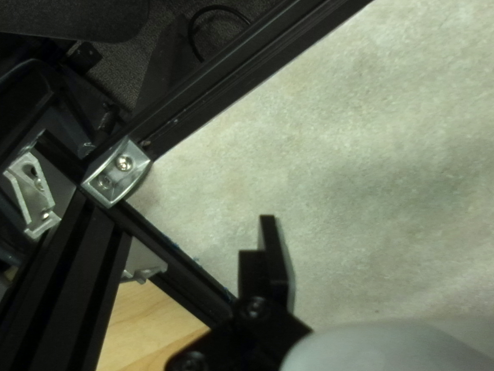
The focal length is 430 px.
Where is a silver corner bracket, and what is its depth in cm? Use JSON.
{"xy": [117, 171], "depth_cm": 22.6}
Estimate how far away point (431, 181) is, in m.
0.24
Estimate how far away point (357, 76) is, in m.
0.20
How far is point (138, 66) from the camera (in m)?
1.11
